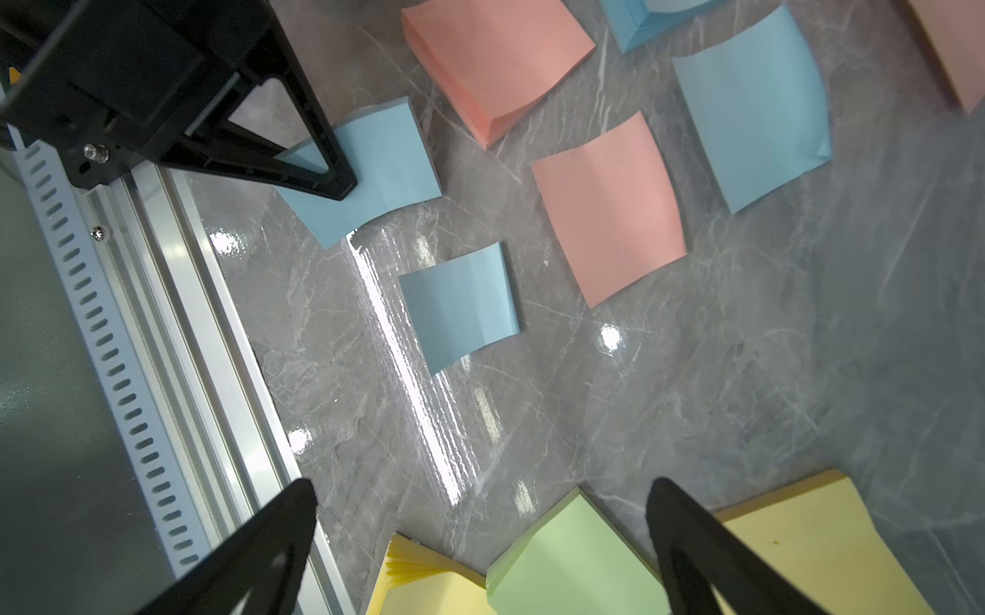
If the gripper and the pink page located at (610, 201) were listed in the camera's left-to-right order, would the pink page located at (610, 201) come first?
no
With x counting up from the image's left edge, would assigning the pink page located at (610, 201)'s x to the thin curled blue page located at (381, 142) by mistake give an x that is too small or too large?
too large
